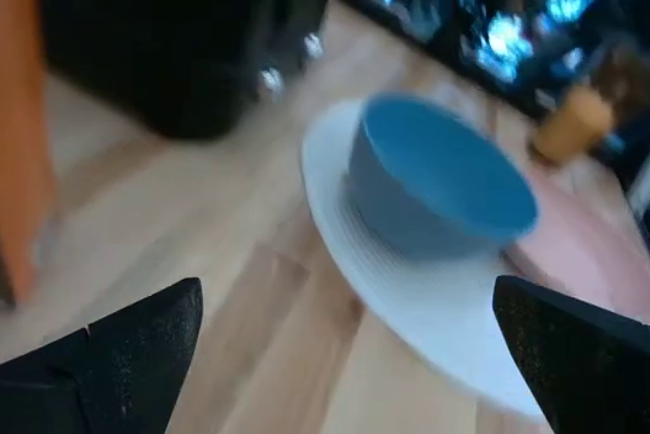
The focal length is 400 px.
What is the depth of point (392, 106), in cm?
32.5
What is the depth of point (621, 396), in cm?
6.8
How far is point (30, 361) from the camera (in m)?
0.062
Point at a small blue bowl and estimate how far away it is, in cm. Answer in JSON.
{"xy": [441, 195], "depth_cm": 34.9}
